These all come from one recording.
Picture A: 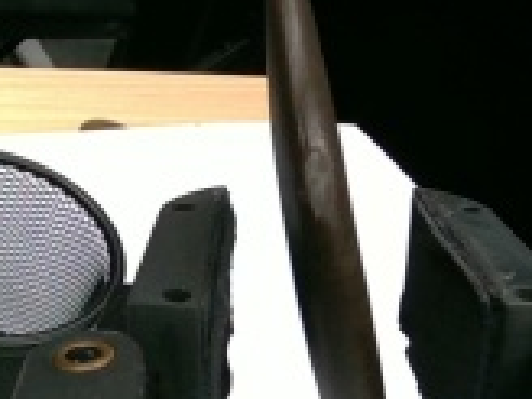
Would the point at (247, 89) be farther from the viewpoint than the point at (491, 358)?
Yep
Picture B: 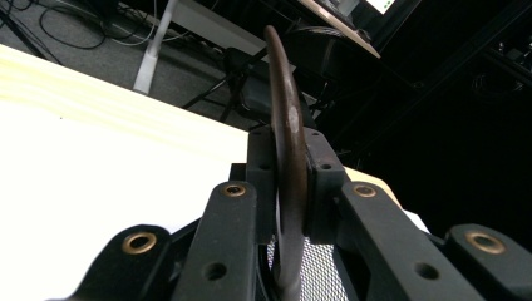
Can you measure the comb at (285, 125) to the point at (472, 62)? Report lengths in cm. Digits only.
129.3
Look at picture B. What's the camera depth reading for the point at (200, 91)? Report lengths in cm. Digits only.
158.3
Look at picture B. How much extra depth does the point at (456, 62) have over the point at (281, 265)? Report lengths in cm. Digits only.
97.4
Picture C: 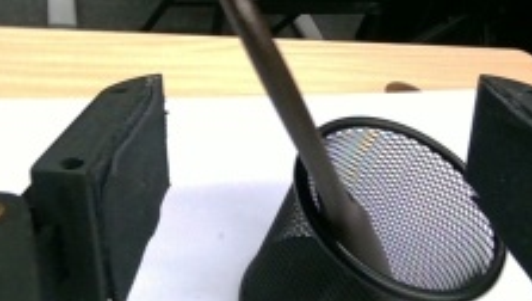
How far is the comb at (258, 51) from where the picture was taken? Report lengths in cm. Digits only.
11.2
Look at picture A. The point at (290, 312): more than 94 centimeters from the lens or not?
Nope
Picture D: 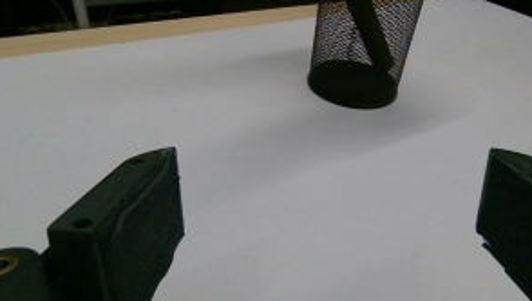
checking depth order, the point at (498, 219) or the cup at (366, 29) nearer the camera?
point at (498, 219)
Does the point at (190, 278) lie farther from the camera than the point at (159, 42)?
Nope
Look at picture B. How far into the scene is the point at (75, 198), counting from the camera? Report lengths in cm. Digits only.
20.0
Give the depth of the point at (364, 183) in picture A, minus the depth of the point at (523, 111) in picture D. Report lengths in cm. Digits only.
23.3
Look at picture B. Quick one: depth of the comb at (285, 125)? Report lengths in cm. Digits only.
8.1
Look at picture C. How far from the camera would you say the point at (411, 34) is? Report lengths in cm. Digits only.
146.8
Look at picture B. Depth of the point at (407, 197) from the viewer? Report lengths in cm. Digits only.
122.5
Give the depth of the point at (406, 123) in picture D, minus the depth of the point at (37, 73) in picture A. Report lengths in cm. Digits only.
-21.0
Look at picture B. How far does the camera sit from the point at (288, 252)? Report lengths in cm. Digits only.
9.0
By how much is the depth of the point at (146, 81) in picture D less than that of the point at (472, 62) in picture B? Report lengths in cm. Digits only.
69.8
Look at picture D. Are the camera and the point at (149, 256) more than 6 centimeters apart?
Yep
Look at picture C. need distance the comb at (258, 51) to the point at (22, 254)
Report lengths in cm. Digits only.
6.5
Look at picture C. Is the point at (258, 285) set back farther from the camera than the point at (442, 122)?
Nope
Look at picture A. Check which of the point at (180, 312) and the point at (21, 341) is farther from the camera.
point at (21, 341)
